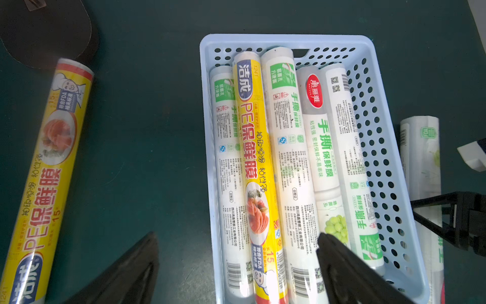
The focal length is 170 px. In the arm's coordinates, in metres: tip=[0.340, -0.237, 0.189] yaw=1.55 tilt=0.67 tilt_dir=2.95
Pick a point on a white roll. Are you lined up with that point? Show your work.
White roll: at (297, 209)
Where the gripper would land if it went straight down: (227, 209)
Offset right in the picture: about 0.078 m
Offset up in the picture: about 0.003 m
Picture right, in the arm's axes = (cos(yaw), sin(yaw)) = (cos(1.55), sin(1.55)) = (0.021, 1.000)
Picture up, in the arm's axes = (-sin(yaw), cos(yaw)) = (-1.000, 0.021)
Move = offset right * picture right + offset up * picture up = 0.078 * (0.021, 1.000) + 0.003 * (-1.000, 0.021) = (-0.001, 0.078) m
Target = tip + move = (0.340, -0.237) + (-0.001, 0.078) = (0.339, -0.159) m
Length of the move = sqrt((-0.001)^2 + 0.078^2) = 0.078 m
Lined up (within 0.02 m)? 0.078 >= 0.02, so no
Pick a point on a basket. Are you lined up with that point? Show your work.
Basket: at (318, 50)
Where the gripper would land if it went straight down: (227, 209)
Offset right in the picture: about 0.129 m
Offset up in the picture: about 0.210 m
Picture right, in the arm's axes = (cos(yaw), sin(yaw)) = (cos(1.55), sin(1.55)) = (0.021, 1.000)
Picture up, in the arm's axes = (-sin(yaw), cos(yaw)) = (-1.000, 0.021)
Move = offset right * picture right + offset up * picture up = 0.129 * (0.021, 1.000) + 0.210 * (-1.000, 0.021) = (-0.207, 0.133) m
Target = tip + move = (0.340, -0.237) + (-0.207, 0.133) = (0.133, -0.104) m
Length of the move = sqrt((-0.207)^2 + 0.133^2) = 0.246 m
Lined up (within 0.02 m)? 0.246 >= 0.02, so no
